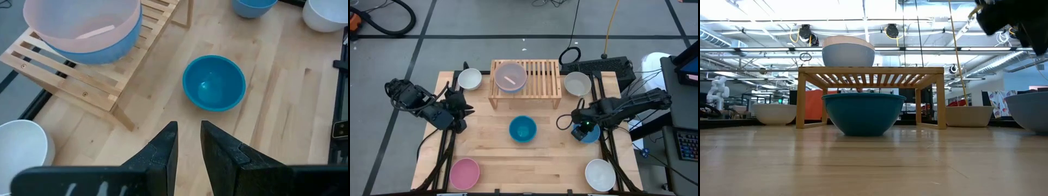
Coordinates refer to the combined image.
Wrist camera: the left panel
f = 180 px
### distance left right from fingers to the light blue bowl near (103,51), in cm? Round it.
Left 12 cm.

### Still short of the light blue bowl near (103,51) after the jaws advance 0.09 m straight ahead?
Yes.

